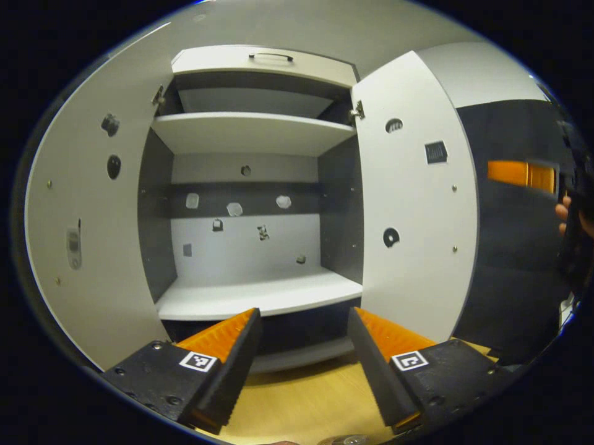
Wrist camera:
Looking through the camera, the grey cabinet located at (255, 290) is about 47 centimeters away.
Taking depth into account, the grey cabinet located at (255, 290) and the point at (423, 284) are 38 centimeters apart.
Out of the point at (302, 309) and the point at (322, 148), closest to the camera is the point at (302, 309).
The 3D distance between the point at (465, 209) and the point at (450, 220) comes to 3 centimeters.
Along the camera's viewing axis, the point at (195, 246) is 55 centimeters out.
